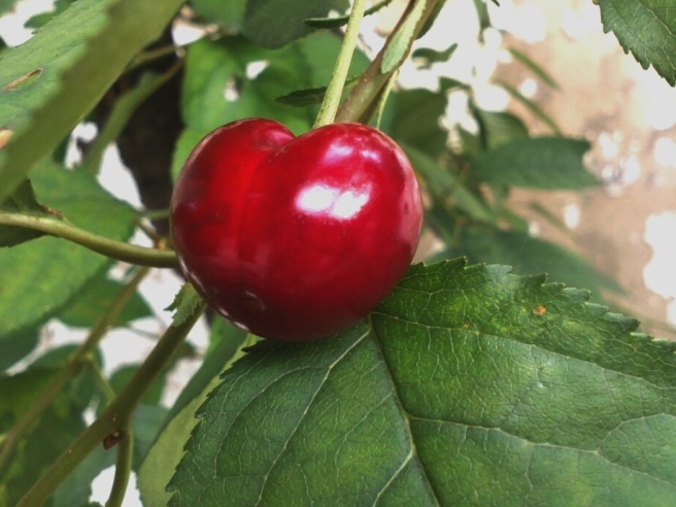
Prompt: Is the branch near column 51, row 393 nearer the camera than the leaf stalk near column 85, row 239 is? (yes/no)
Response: No.

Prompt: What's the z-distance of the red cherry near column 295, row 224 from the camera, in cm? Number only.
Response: 9.1

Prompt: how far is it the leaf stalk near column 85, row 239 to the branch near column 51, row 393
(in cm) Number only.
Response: 4.8

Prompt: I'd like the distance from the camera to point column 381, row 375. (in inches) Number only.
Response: 4.0

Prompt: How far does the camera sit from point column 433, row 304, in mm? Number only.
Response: 103

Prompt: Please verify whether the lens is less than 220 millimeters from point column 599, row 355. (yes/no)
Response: Yes.

